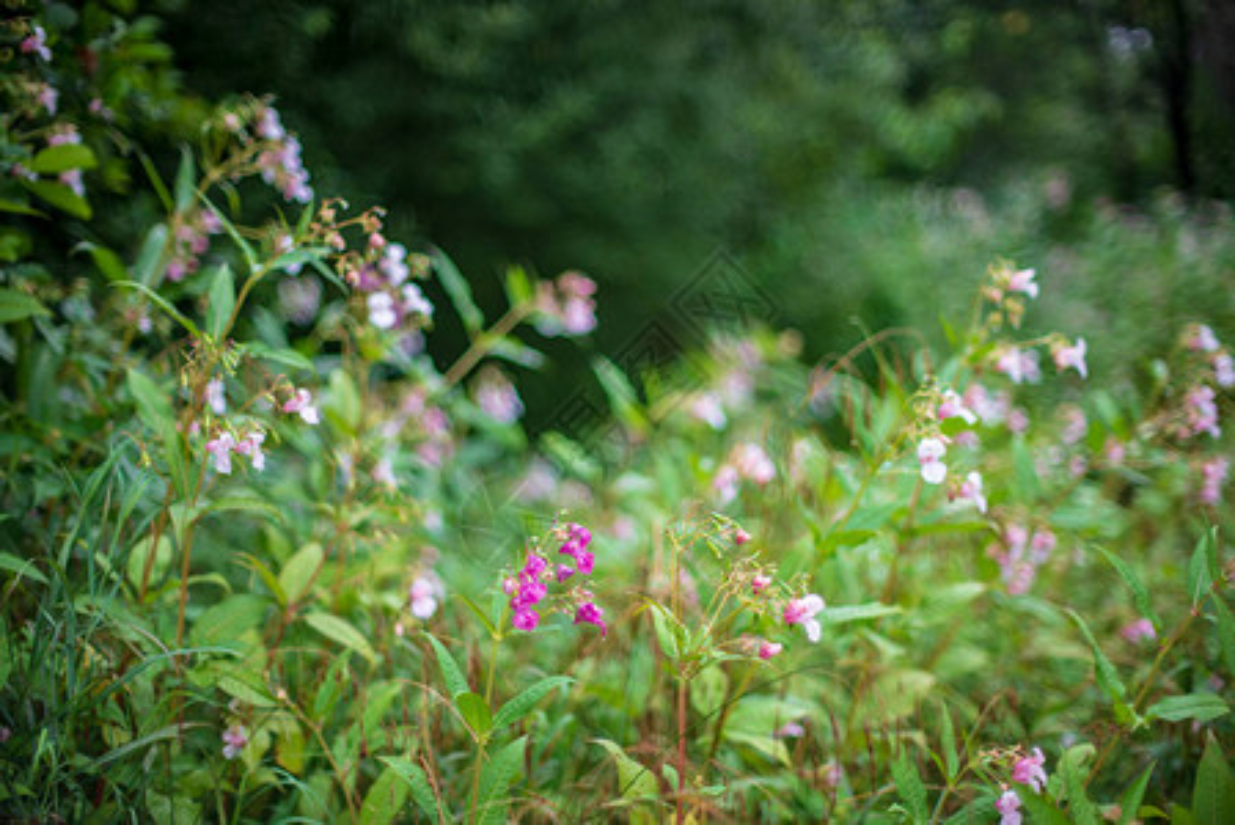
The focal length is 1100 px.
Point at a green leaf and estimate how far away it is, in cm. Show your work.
Position in the image: (1101, 664)
Edges: (1074, 611), (1120, 702)
Apparent size = sqrt((1120 - 1074)^2 + (702 - 611)^2) = 102 px
True size ≈ 9.8 cm
Depth = focal length * true size / apparent size = 1100 * 9.8 / 102 = 105.7 cm
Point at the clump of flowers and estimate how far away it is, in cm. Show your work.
Position in the image: (556, 576)
Edges: (521, 628), (589, 532)
Apparent size = sqrt((589 - 521)^2 + (628 - 532)^2) = 118 px
True size ≈ 10.5 cm
Depth = focal length * true size / apparent size = 1100 * 10.5 / 118 = 97.9 cm
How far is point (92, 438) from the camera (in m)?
1.384
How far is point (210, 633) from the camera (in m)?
1.134
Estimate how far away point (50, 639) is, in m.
1.029
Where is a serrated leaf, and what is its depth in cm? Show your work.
Position in the image: (1189, 708)
Edges: (1148, 710), (1228, 708)
Apparent size = sqrt((1228 - 1148)^2 + (710 - 708)^2) = 80 px
True size ≈ 7.8 cm
Depth = focal length * true size / apparent size = 1100 * 7.8 / 80 = 107.2 cm
